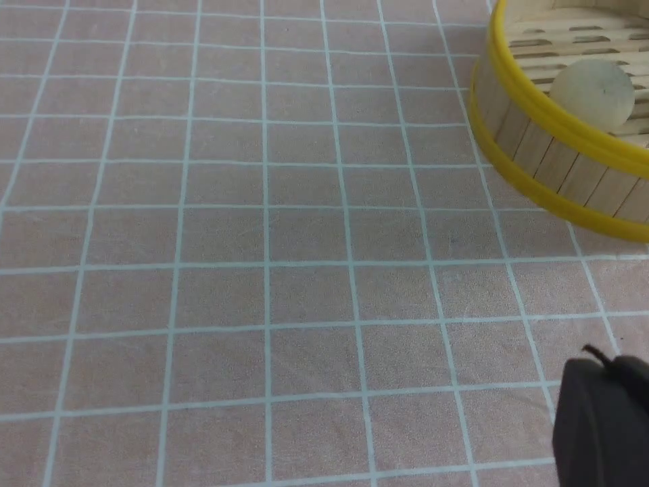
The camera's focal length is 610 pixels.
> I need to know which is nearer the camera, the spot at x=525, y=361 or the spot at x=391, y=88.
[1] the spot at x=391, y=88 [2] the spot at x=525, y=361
[2] the spot at x=525, y=361
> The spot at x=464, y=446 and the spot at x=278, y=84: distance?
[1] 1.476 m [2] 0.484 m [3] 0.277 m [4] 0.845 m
[3] 0.277 m
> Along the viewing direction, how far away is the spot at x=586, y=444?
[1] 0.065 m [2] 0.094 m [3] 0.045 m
[2] 0.094 m
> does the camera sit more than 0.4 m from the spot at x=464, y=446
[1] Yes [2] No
[2] No
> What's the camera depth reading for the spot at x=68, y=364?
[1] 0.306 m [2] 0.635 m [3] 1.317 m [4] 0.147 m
[1] 0.306 m
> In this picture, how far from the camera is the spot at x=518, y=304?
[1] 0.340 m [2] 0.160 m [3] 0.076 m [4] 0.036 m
[1] 0.340 m
